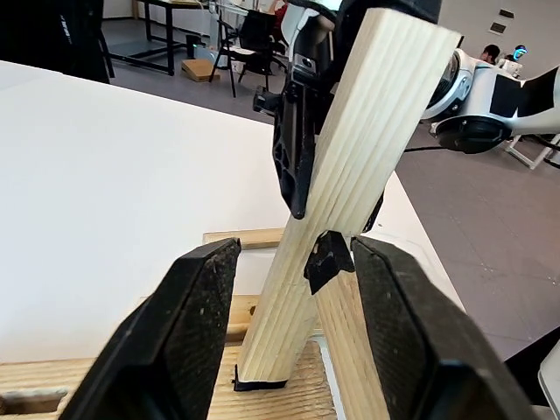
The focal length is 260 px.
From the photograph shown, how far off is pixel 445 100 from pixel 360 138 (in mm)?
222

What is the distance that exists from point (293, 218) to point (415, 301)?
9.0 cm

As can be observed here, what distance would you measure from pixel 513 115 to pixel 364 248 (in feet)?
1.01

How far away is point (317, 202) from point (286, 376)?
13.3 cm

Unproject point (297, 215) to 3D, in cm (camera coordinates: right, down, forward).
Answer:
(0.6, -0.6, 13.2)

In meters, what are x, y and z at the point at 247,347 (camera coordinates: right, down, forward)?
(-0.027, 0.084, 0.184)

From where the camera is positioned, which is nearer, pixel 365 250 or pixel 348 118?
pixel 365 250

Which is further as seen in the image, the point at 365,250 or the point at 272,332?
the point at 272,332

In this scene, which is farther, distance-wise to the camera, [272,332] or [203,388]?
[272,332]

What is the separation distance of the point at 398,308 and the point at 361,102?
0.09 m

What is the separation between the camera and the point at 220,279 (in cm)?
8.4

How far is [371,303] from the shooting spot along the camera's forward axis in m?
0.08

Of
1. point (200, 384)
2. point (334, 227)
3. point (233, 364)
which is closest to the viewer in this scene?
point (200, 384)

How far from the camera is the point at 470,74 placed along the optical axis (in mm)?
273

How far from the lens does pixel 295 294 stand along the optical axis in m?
0.16

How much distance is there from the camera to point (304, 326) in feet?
0.56

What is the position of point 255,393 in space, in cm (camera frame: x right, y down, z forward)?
(-2.2, 11.7, 18.7)

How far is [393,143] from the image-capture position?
0.405 ft

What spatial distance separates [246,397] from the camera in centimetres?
18.4

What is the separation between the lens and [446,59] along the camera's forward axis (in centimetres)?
11.2

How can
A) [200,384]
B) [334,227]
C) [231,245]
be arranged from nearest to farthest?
[200,384] < [231,245] < [334,227]

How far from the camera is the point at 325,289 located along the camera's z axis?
123 mm

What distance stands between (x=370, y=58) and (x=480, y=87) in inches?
9.67
